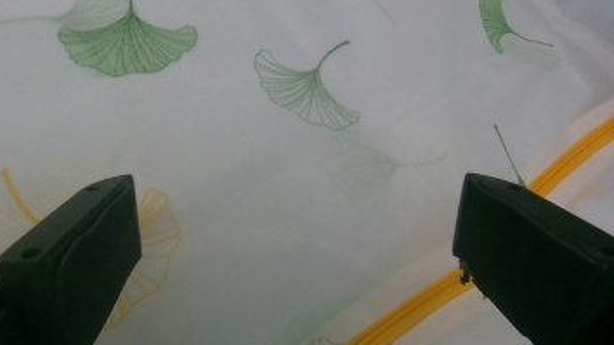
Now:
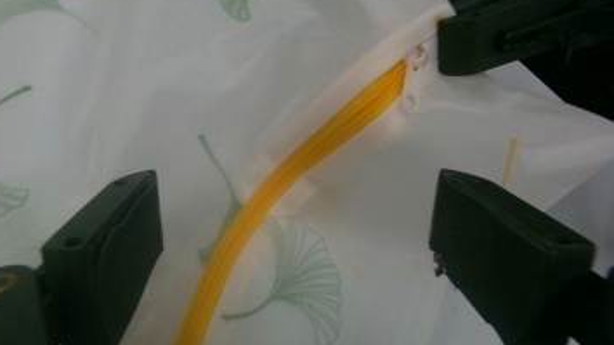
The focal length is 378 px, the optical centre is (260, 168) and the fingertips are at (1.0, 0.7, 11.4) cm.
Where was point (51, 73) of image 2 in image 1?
[360, 35]
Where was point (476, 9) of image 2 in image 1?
out of view
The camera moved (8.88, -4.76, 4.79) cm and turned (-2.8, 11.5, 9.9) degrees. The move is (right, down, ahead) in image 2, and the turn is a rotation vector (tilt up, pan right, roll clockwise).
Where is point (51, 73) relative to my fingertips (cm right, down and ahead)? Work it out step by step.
Match in image 1: (360, 35)
Lens distortion: small
With the camera's turn undone = (360, 35) rotated by (2.8, -11.5, -9.9) degrees = (258, 9)
Disparity in x = 258 - 51 = 207 px
Pixels from centre = 258 - 260 = -2 px
Depth = (focal length · move right - pixels from centre · move ahead) / disparity = (378 · 8.88 - (-2) · 4.79) / 207 = (3356.64 - (-9.58)) / 207 = 3366.22 / 207 = 16.3 cm
Right of the camera = (x - centre x) · depth / focal length = (51 - 260) · 16.3 / 378 = -9.0 cm
Down from the camera = (y - centre y) · depth / focal length = (73 - 168) · 16.3 / 378 = -4.1 cm
From the fingertips = (right, down, depth) - fingertips = (-9.0, -4.1, 16.3) - (1.0, 0.7, 11.4) = (-10.0, -4.8, 4.9) cm
Between the fingers? no
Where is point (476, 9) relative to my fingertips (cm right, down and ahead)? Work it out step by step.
Match in image 1: out of view, so can't triangulate
Depth by eye ≈ 12.9 cm
Right of the camera = (x - centre x) · depth / focal length = (476 - 260) · 12.9 / 378 = 7.4 cm
Down from the camera = (y - centre y) · depth / focal length = (9 - 168) · 12.9 / 378 = -5.4 cm
From the fingertips = (right, down, depth) - fingertips = (7.4, -5.4, 12.9) - (1.0, 0.7, 11.4) = (6.4, -6.1, 1.5) cm
Between the fingers? no
